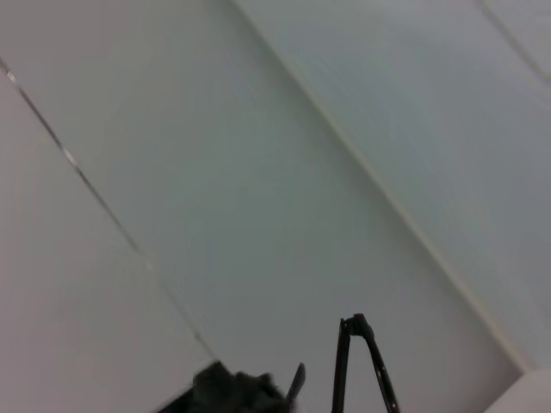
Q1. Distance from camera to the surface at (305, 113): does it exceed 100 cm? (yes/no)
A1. No.

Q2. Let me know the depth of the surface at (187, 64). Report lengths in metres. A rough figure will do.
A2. Approx. 0.79 m.

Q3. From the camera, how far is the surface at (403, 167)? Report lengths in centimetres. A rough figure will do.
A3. Approx. 77 cm.

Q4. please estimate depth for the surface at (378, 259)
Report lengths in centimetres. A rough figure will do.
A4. Approx. 81 cm.

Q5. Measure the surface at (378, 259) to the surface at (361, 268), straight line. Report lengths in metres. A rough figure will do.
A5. Approx. 0.03 m.

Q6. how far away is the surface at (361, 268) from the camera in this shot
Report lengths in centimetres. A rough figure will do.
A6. Approx. 80 cm.

